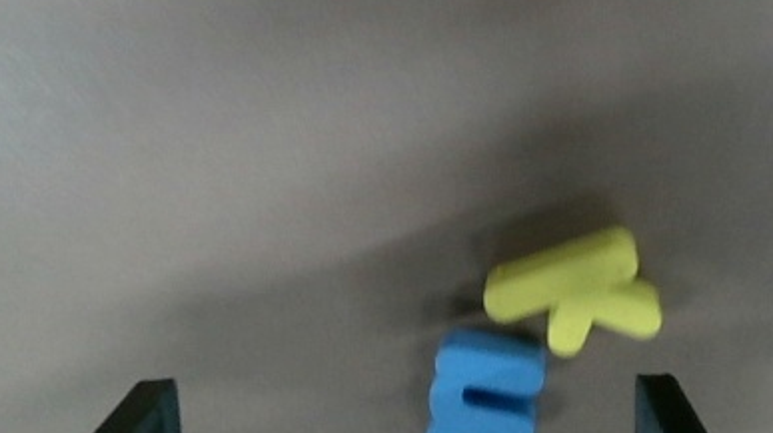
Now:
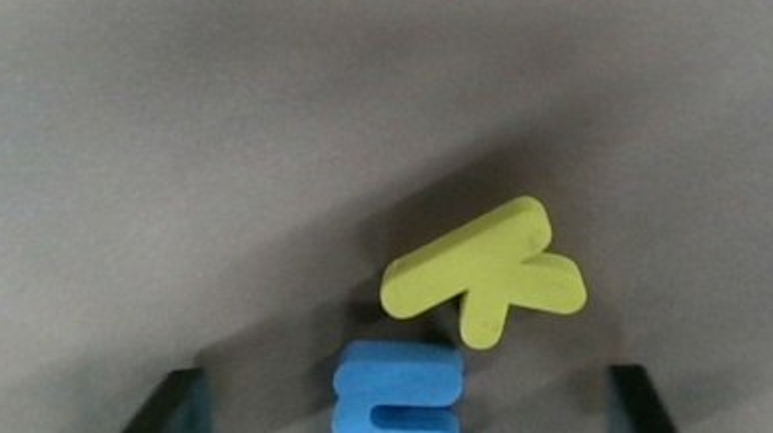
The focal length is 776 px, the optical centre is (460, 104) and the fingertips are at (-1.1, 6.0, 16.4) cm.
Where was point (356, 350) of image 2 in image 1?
[456, 336]
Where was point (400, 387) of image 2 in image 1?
[490, 374]
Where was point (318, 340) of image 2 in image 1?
[425, 321]
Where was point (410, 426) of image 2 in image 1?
[495, 407]
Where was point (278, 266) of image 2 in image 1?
[395, 261]
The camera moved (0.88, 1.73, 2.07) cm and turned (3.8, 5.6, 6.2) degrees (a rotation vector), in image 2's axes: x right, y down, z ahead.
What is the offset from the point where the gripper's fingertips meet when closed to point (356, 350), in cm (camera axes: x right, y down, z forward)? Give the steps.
Match in image 1: (456, 336)
Lens distortion: small
With the camera's turn undone = (456, 336) rotated by (-3.8, -5.6, -6.2) degrees = (408, 397)
Disparity in x = 408 − 356 = 52 px
Pixels from centre = 408 − 460 = -52 px
Depth = (focal length × move right − pixels from centre × move ahead) ÷ disparity = (776 × 0.88 − (-52) × 2.07) ÷ 52 = (682.88 − (-107.64)) ÷ 52 = 790.52 ÷ 52 = 15.2 cm
Right of the camera = (x − centre x) × depth ÷ focal length = (356 − 460) × 15.2 ÷ 776 = -2.0 cm
Down from the camera = (y − centre y) × depth ÷ focal length = (350 − 104) × 15.2 ÷ 776 = 4.8 cm
From the fingertips = (right, down, depth) − fingertips = (-2.0, 4.8, 15.2) − (-1.1, 6.0, 16.4) = (-0.9, -1.2, -1.2) cm
Would the fingertips close on that exact spot? maybe
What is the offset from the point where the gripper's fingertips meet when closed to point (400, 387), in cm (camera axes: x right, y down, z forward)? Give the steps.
Match in image 1: (490, 374)
Lens distortion: small
With the camera's turn undone = (490, 374) rotated by (-3.8, -5.6, -6.2) degrees = (447, 432)
Disparity in x = 447 − 400 = 47 px
Pixels from centre = 447 − 460 = -13 px
Depth = (focal length × move right − pixels from centre × move ahead) ÷ disparity = (776 × 0.88 − (-13) × 2.07) ÷ 47 = (682.88 − (-26.91)) ÷ 47 = 709.79 ÷ 47 = 15.1 cm
Right of the camera = (x − centre x) × depth ÷ focal length = (400 − 460) × 15.1 ÷ 776 = -1.2 cm
Down from the camera = (y − centre y) × depth ÷ focal length = (387 − 104) × 15.1 ÷ 776 = 5.5 cm
From the fingertips = (right, down, depth) − fingertips = (-1.2, 5.5, 15.1) − (-1.1, 6.0, 16.4) = (-0.1, -0.5, -1.3) cm
Would the fingertips close on that exact spot? yes
